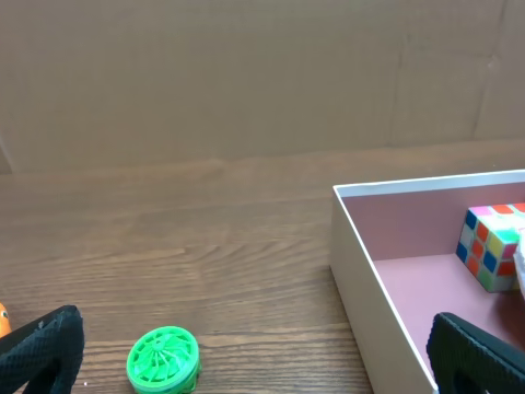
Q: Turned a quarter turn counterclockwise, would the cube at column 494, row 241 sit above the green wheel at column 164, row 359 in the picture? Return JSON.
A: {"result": "yes"}
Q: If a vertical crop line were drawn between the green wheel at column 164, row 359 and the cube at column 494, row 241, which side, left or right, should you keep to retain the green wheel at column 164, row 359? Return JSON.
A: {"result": "left"}
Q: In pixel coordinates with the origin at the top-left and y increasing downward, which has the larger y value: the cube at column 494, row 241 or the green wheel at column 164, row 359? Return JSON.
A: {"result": "the green wheel"}
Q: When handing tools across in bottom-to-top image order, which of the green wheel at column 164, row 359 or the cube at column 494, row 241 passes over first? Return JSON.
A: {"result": "the green wheel"}
